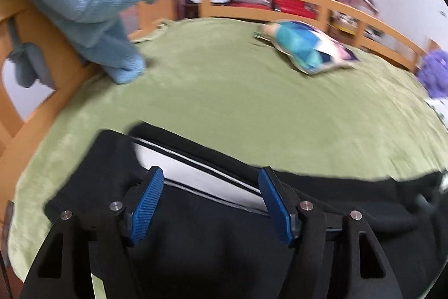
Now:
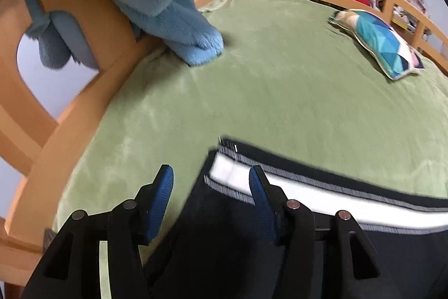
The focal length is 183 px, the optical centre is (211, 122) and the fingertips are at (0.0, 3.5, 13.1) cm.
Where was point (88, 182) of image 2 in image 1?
[39, 162]
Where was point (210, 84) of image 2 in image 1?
[128, 95]
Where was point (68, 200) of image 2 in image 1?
[25, 175]
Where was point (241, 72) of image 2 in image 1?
[153, 85]
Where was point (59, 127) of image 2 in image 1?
[25, 125]
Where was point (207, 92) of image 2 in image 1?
[124, 101]
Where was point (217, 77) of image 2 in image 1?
[134, 90]
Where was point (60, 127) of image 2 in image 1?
[26, 125]
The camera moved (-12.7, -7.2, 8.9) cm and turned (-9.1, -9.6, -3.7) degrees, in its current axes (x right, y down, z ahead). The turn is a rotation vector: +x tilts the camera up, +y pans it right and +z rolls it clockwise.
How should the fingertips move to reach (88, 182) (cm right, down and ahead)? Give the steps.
Match in image 1: (39, 162)
Lens distortion: large, but it has little effect on this depth
Corrected for the turn = (39, 162) rotated by (9.1, 9.6, 3.7) degrees = (90, 121)
Parallax in y = 121 - 182 = -61 px
Pixels from centre = 121 - 122 = -1 px
Depth = (focal length * move down - pixels from centre * move ahead) / parallax = (183 * (-7.2) - (-1) * 8.9) / (-61) = (-1317.6 - (-8.9)) / (-61) = -1308.7 / (-61) = 21.5 cm
Right of the camera: about -18.1 cm
Down from the camera: about 8.7 cm
From the fingertips = (right, down, depth) - fingertips = (-18.1, 8.7, 21.5) - (0.0, 3.5, 13.1) = (-18.1, 5.2, 8.4) cm
Is that point where the fingertips would close? no
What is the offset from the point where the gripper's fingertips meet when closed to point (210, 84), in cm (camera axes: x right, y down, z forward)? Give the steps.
Match in image 1: (128, 95)
Lens distortion: too large to triangulate
Depth by eye: about 33.5 cm
Right of the camera: about -0.1 cm
Down from the camera: about -7.1 cm
From the fingertips = (right, down, depth) - fingertips = (-0.1, -7.1, 33.5) - (0.0, 3.5, 13.1) = (-0.1, -10.6, 20.4) cm
Is that point where the fingertips would close? no
